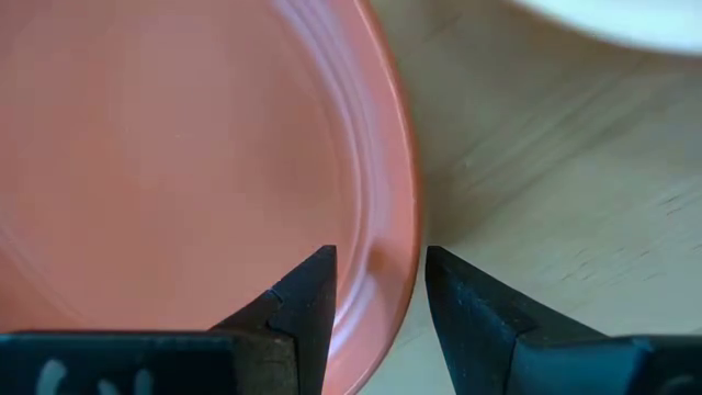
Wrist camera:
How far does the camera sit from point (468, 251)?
about 0.113 meters

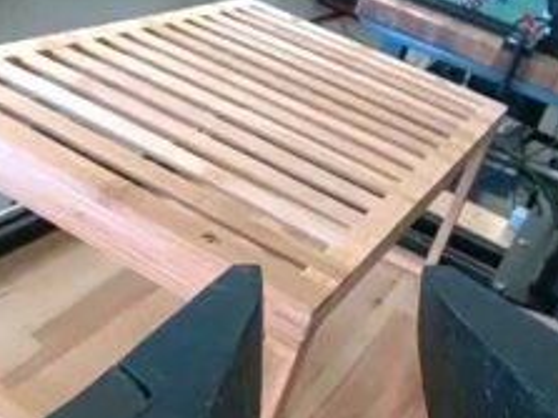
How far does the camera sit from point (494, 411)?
about 0.081 meters

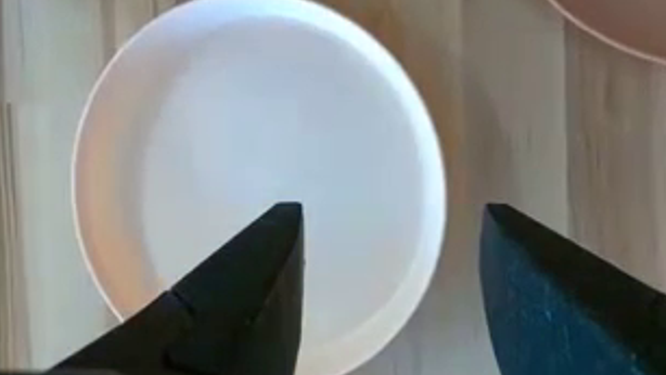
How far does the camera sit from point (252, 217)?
about 0.350 meters

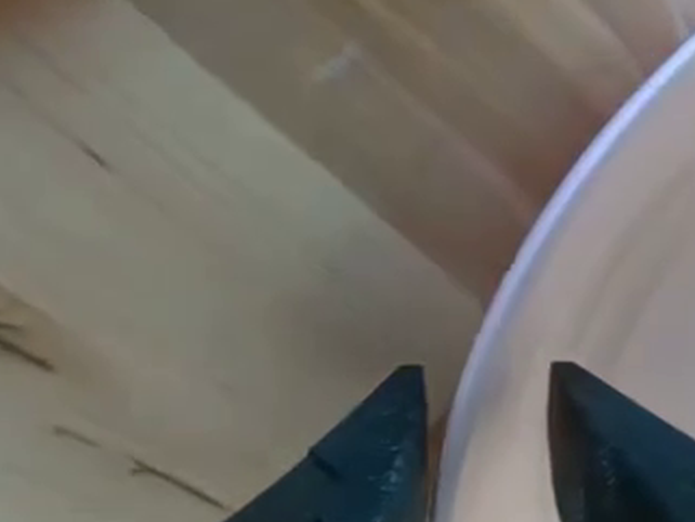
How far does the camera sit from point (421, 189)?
about 0.111 meters

